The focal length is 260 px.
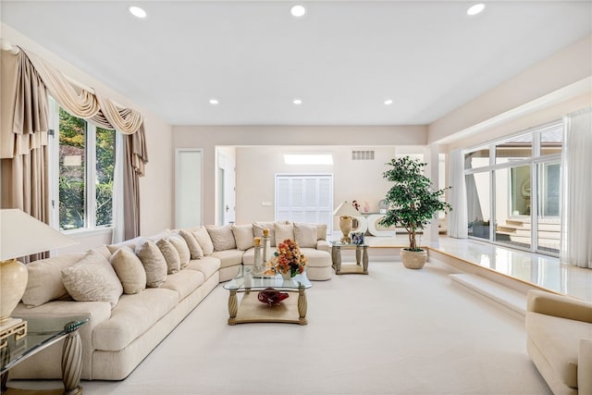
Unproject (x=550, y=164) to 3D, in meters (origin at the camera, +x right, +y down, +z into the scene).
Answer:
(4.85, -0.63, 4.98)

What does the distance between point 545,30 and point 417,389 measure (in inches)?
138

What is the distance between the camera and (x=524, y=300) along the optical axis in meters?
2.99

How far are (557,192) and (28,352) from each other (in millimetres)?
7204

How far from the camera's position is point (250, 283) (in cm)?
286

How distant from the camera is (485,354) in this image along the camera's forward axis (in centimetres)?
216

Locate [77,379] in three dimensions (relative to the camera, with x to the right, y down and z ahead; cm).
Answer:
(-139, 116, 166)

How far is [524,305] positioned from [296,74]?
3772mm

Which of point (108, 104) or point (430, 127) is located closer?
point (108, 104)

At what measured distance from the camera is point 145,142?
4.58 metres

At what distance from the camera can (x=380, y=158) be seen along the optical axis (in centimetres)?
863

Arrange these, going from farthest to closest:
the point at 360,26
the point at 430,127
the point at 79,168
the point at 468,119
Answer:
the point at 430,127 → the point at 468,119 → the point at 79,168 → the point at 360,26

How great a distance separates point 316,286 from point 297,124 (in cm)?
351

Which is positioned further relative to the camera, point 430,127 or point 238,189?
point 238,189

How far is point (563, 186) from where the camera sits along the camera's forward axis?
430 centimetres

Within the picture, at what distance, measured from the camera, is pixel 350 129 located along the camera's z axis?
5.90m

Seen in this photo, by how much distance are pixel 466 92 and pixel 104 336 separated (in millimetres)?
5359

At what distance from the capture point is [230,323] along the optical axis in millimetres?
2643

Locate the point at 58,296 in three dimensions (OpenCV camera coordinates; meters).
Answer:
(-1.84, 0.77, 2.03)

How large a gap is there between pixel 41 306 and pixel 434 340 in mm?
3164

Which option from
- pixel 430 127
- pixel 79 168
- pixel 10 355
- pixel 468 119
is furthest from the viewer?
pixel 430 127

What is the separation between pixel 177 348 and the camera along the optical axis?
2246mm
